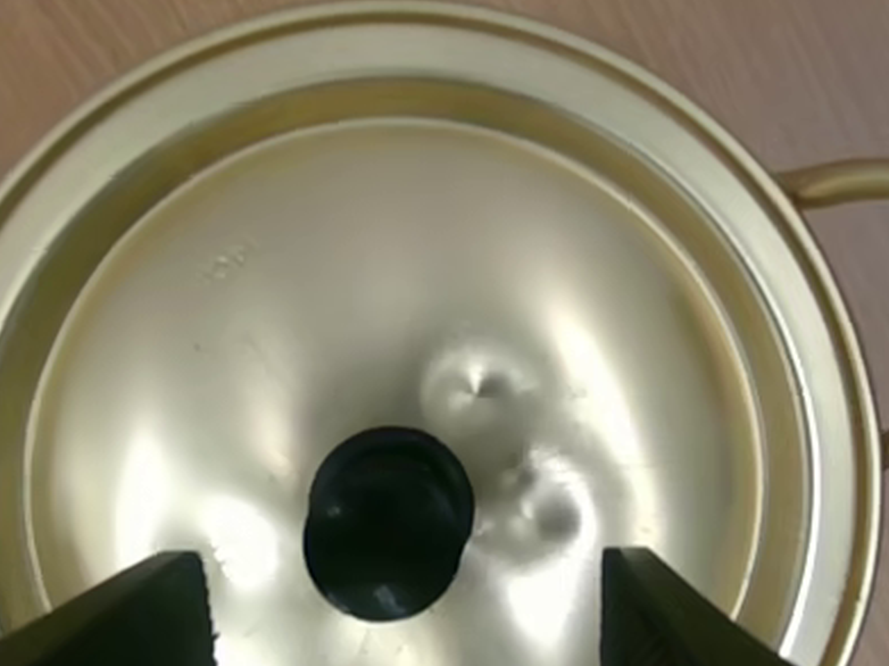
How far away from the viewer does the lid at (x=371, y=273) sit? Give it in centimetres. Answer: about 15.3 centimetres
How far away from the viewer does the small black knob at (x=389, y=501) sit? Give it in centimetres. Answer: about 13.5 centimetres
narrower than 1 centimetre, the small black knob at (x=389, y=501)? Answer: no
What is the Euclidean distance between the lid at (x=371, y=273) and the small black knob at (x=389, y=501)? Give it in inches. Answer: about 1.6 inches
